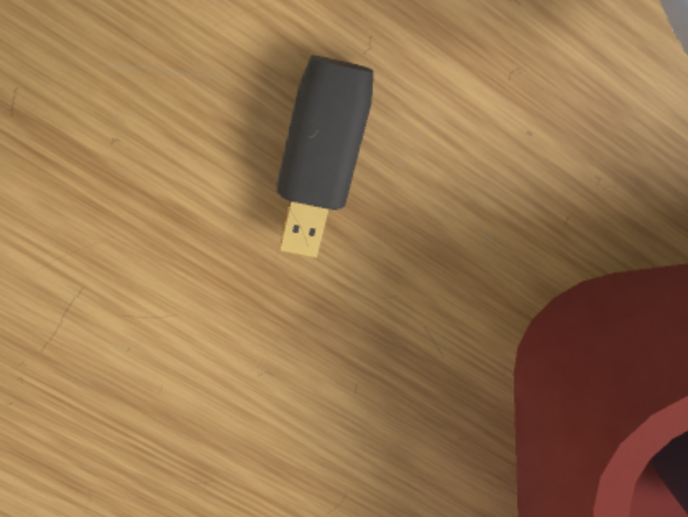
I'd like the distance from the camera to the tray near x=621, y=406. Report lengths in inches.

It's 5.4 inches away.

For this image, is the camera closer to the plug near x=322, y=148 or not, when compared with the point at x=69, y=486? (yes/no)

yes

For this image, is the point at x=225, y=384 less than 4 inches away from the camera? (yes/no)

no

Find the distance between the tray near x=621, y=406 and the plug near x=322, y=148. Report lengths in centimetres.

~7.4 centimetres

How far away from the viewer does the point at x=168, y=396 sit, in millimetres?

It's 174 millimetres away.

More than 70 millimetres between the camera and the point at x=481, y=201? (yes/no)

yes

